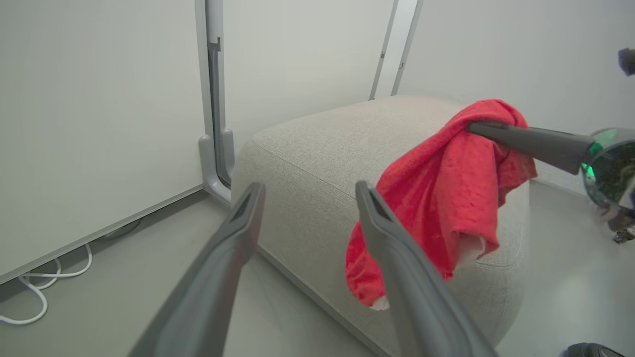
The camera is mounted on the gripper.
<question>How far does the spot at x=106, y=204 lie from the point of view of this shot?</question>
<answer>55.3 centimeters</answer>
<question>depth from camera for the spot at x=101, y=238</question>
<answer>63.4 centimeters</answer>
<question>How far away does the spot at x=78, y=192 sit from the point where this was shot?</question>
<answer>49.5 centimeters</answer>
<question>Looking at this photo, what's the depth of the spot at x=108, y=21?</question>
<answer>43.3 centimeters</answer>
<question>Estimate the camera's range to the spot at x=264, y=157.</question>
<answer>47.8 centimeters</answer>
